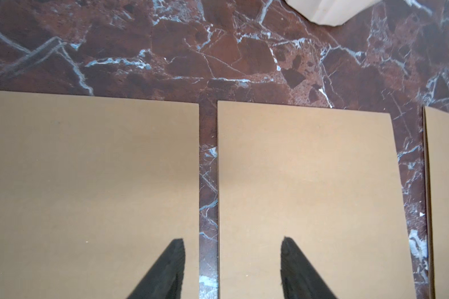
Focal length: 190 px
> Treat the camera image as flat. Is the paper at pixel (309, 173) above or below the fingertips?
above
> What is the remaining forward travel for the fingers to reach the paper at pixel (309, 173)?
11.5 cm
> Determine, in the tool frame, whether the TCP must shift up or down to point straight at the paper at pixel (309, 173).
down
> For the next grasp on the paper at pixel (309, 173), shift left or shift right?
right
